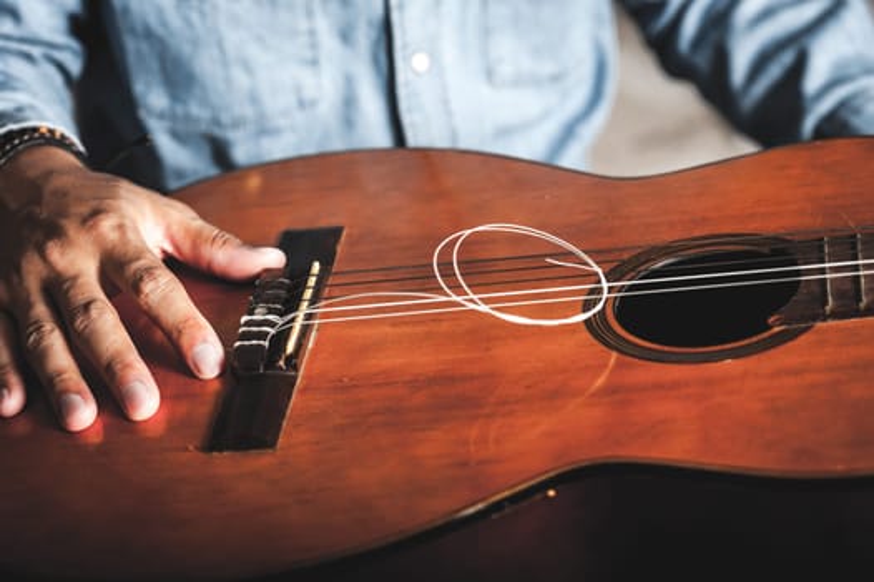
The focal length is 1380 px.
How long is the sound hole, as best you can tell (inches)?
3.3 inches
